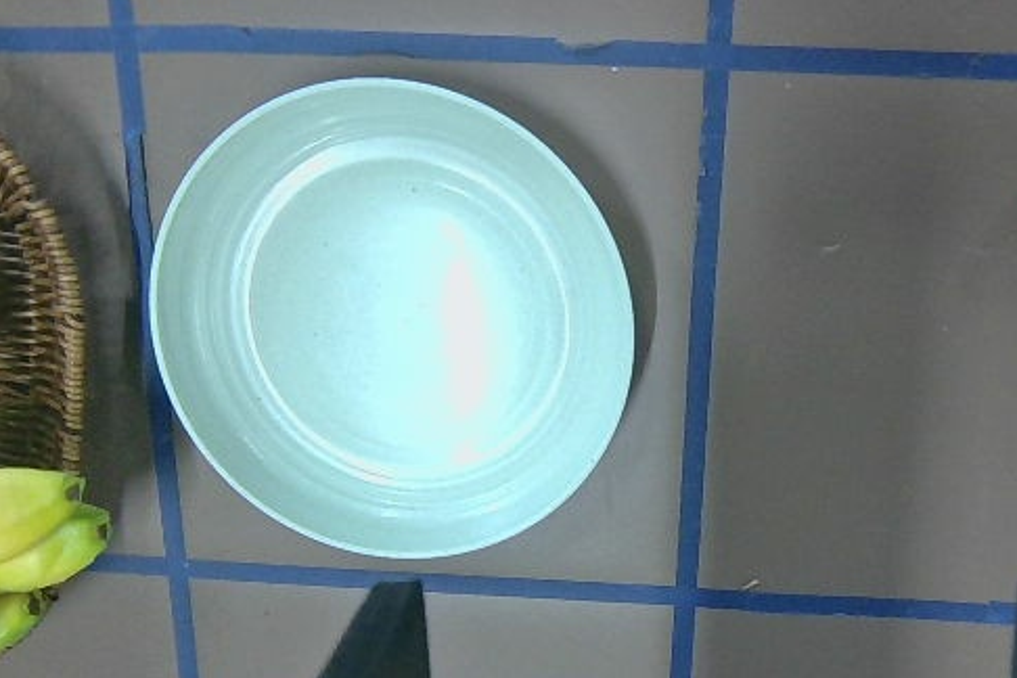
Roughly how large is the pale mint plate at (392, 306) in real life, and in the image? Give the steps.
Physical span: about 19.3 cm
Edges: (151, 319), (630, 319)
Span in pixels = 630 - 151 = 479 px
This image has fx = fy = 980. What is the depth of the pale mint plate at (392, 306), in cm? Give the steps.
Distance from the camera = focal length * physical span / span in pixels = 980 * 19.3 / 479 = 39.5 cm
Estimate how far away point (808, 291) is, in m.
0.404
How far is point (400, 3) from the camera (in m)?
0.382
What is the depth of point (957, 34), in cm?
37.4
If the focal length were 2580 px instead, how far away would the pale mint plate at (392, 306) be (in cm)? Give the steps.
Distance from the camera = focal length * physical span / span in pixels = 2580 * 19.3 / 479 = 104.0 cm
